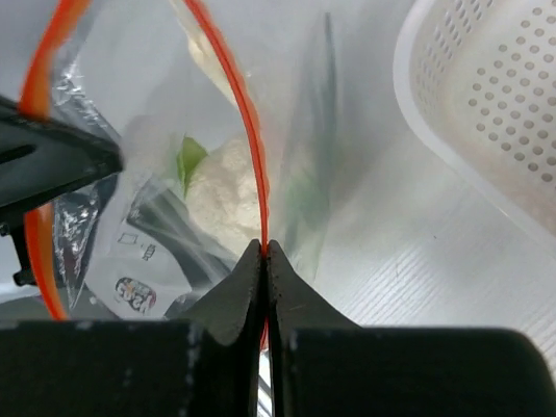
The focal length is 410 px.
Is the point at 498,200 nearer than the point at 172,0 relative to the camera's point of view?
Yes

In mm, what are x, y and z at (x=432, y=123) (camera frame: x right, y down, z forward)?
(103, -57, 276)

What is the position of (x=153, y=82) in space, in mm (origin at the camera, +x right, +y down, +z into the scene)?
(-148, -149, 481)

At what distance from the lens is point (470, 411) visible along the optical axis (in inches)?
1.20

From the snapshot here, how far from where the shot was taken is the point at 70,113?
1.789 ft

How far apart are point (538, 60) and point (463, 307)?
0.641ft

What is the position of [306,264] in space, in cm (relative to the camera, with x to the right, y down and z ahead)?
(2.7, 5.4, 39.0)

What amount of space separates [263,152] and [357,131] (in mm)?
96

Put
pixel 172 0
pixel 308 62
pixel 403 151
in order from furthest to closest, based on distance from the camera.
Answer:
1. pixel 172 0
2. pixel 308 62
3. pixel 403 151

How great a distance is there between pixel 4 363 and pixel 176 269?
42.3 cm

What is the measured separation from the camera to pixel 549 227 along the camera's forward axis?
250mm

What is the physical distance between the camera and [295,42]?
40.0cm

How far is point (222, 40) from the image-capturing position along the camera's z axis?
438mm

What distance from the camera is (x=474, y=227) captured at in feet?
1.072

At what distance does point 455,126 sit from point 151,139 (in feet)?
1.078

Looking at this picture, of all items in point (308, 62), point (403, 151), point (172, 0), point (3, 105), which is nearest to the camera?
point (3, 105)

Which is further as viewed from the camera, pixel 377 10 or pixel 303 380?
pixel 377 10

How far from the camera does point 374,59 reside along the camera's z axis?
36.5 centimetres

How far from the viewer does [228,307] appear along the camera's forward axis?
95 millimetres

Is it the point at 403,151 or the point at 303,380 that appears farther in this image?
the point at 403,151

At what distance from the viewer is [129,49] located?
0.499 m

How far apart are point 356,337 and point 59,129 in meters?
0.179

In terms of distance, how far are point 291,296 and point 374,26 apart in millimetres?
330
